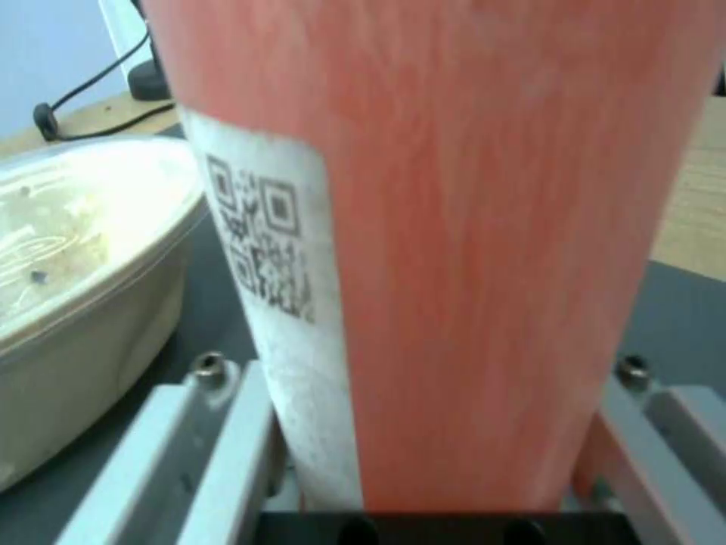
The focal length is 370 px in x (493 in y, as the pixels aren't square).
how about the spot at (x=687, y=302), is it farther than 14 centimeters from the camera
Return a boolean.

True

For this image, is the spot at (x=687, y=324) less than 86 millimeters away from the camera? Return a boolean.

False

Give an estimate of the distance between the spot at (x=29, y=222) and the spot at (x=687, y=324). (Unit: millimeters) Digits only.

349

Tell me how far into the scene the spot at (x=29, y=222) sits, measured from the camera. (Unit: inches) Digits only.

8

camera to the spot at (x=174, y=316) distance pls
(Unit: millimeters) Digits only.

199

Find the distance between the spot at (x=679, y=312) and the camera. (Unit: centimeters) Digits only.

19

